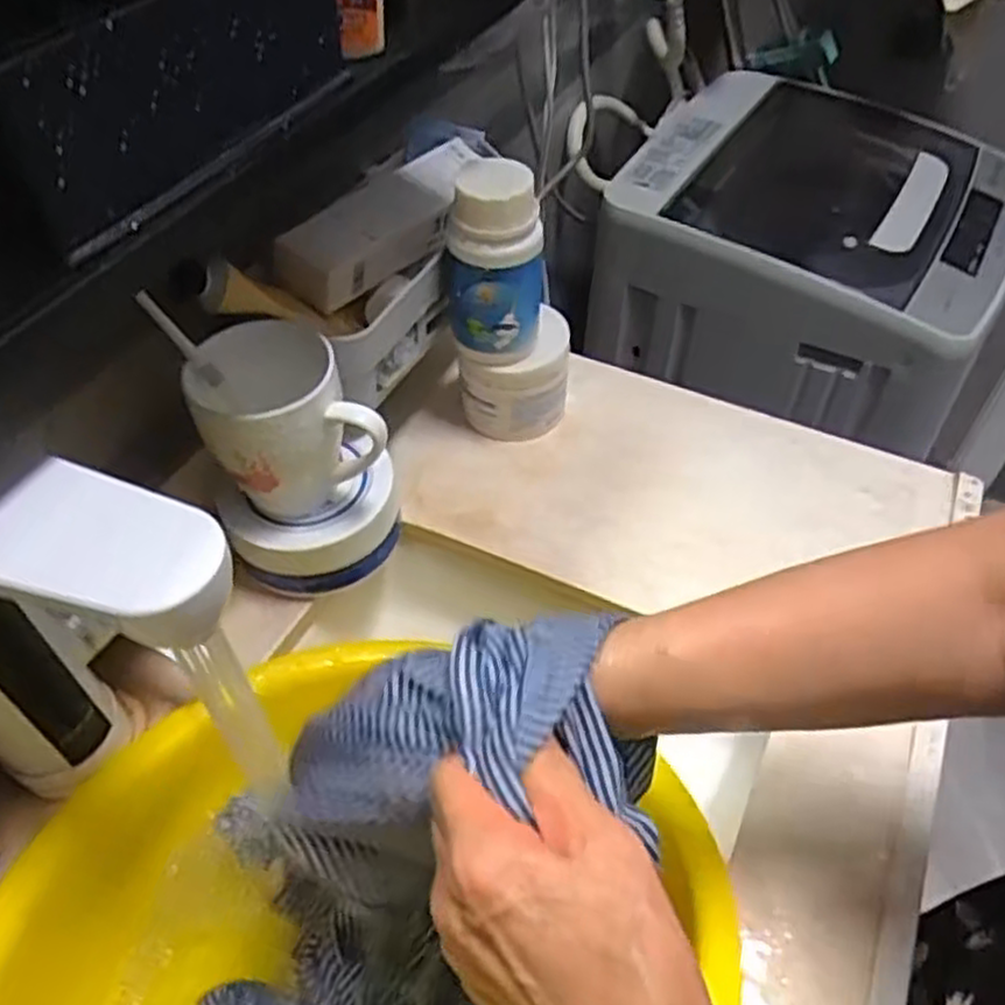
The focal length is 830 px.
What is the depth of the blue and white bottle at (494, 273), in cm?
55.1
